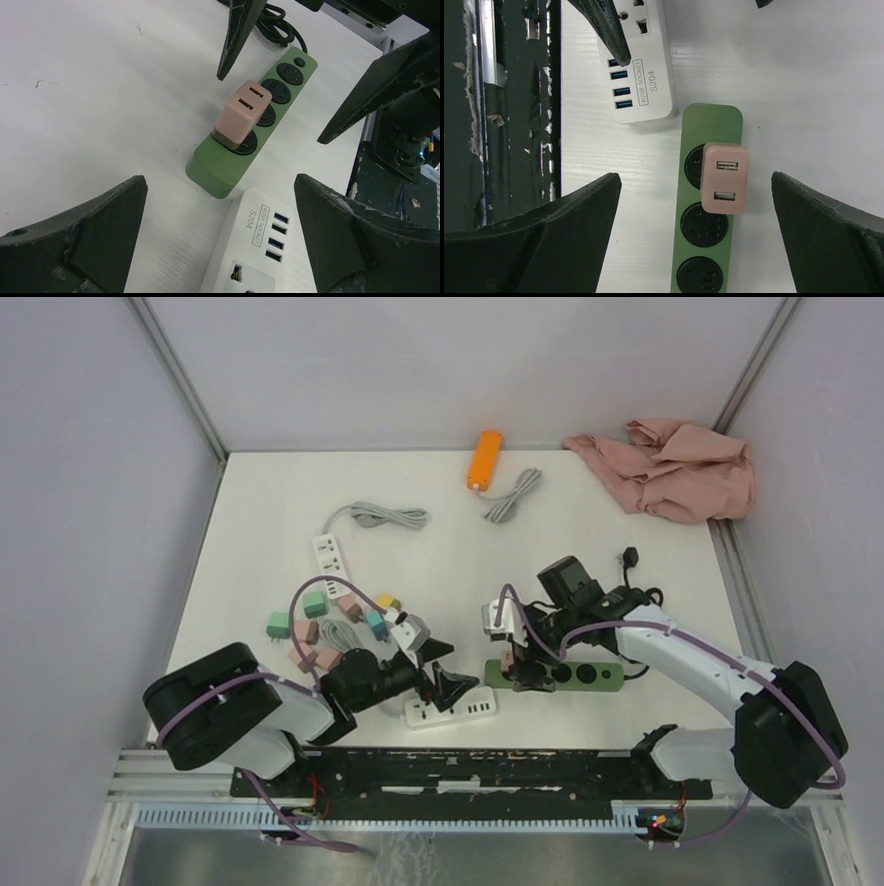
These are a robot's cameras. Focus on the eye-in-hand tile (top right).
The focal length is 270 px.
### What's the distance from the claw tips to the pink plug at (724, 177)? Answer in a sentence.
It measures 1.8 cm.

